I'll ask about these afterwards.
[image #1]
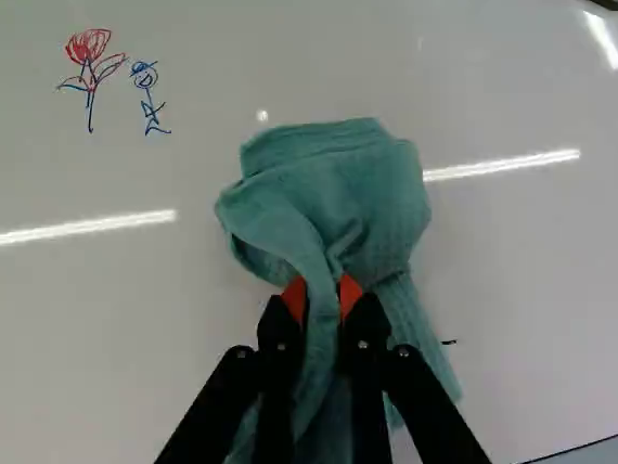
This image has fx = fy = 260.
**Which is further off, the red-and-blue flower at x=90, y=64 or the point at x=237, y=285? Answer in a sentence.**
That's the red-and-blue flower at x=90, y=64.

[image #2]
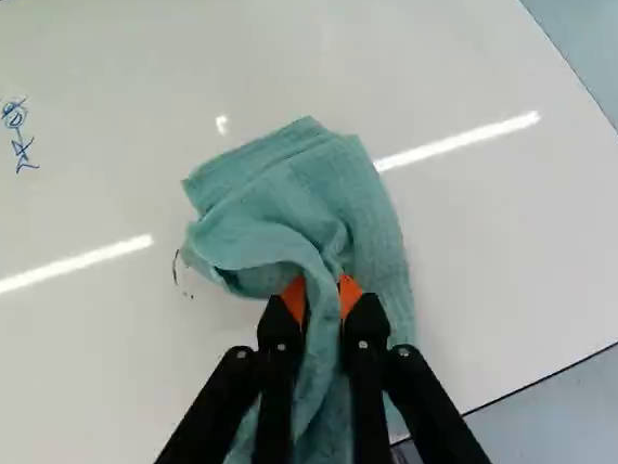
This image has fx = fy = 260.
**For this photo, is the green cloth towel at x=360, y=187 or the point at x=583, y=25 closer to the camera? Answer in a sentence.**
The green cloth towel at x=360, y=187 sits closer.

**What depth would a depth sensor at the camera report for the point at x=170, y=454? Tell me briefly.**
Roughly 8.3 centimetres from the viewpoint.

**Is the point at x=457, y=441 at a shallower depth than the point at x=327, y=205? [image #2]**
yes

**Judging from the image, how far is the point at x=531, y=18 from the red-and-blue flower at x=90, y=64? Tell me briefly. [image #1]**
48.5 centimetres or so.

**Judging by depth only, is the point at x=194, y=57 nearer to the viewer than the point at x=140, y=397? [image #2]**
no

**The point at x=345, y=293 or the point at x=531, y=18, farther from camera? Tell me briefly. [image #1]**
the point at x=531, y=18

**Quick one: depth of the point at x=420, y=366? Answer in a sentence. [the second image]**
It's 11.1 centimetres away.

